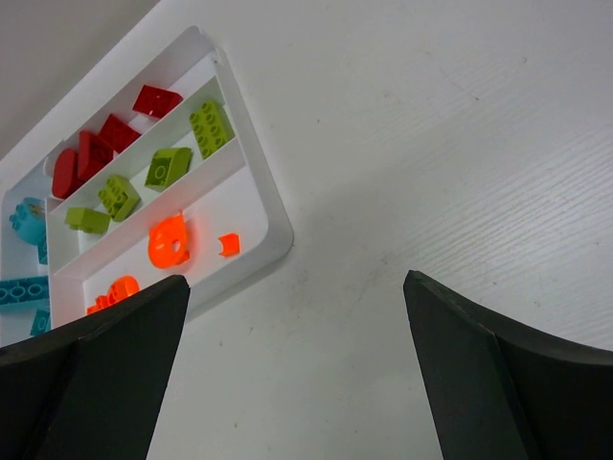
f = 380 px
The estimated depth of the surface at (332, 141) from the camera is 12.2 inches.
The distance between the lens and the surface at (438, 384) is 4.4 inches.
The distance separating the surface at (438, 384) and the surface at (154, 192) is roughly 14.2 inches.
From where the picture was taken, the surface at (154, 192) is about 15.7 inches away.
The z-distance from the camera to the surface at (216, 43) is 16.3 inches.
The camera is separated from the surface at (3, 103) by 22.3 inches.
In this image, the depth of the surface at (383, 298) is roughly 10.2 inches.
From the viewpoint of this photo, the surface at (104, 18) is 20.2 inches away.
